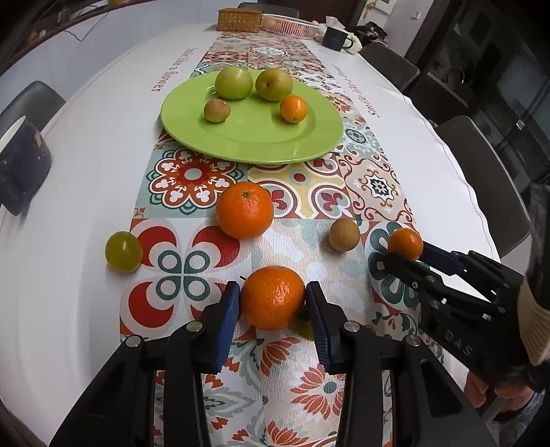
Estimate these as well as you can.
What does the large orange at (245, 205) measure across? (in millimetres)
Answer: 38 millimeters
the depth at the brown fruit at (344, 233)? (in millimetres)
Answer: 151 millimeters
